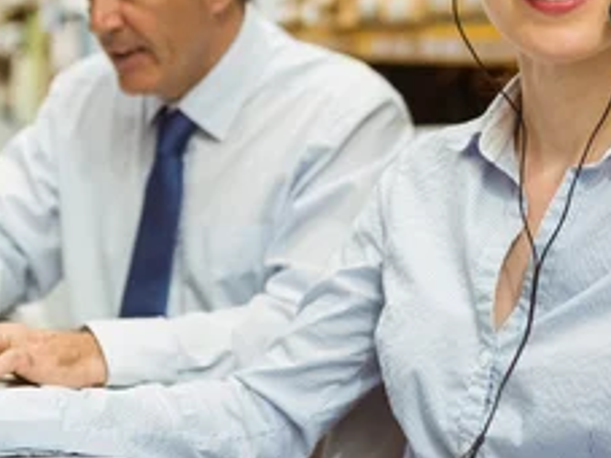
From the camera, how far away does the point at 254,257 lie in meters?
1.83

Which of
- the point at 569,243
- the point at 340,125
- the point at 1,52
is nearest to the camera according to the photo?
the point at 569,243

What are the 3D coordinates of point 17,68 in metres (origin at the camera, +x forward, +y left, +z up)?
(11.66, 2.71, 1.51)

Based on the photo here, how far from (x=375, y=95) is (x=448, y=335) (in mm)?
748

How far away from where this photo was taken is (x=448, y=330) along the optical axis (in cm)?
118

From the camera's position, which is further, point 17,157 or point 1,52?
point 1,52

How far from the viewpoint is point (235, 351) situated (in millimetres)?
1540

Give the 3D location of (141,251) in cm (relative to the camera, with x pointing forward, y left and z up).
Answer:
(184, 24, -3)

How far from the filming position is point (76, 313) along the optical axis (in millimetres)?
2007

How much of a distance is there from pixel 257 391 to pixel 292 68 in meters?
0.78

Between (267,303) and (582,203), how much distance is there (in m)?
0.57

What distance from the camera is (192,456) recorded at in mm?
1188

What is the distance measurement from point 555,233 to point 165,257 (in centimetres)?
82

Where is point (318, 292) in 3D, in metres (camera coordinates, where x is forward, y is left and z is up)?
(1.31, -0.01, -0.06)

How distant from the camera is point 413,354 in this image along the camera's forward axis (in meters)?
1.19

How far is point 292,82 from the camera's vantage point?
6.25 feet

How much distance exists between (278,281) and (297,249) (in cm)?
8

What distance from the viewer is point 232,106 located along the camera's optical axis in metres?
1.89

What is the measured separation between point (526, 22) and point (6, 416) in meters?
0.57

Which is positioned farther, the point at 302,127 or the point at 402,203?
the point at 302,127

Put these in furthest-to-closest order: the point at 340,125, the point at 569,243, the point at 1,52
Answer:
the point at 1,52 → the point at 340,125 → the point at 569,243

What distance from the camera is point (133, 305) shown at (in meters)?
1.85

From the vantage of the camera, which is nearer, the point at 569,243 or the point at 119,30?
the point at 569,243
